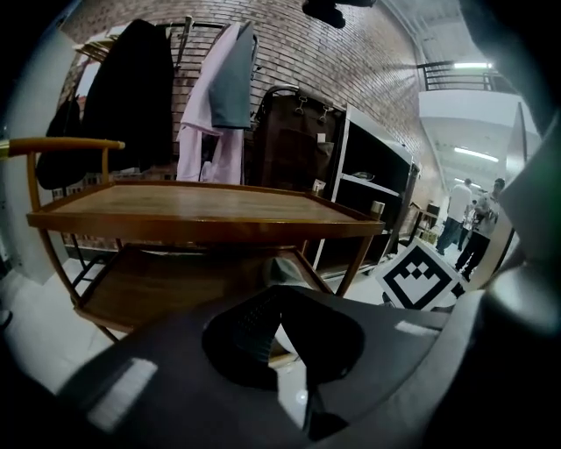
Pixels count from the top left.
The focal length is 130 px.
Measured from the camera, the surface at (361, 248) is 0.251 m away.
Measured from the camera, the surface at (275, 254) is 0.489 m away.
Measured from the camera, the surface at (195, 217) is 0.106 m away.
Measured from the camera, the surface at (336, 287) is 0.957 m away.
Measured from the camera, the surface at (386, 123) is 1.102 m away.
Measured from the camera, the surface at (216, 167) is 0.436 m away.
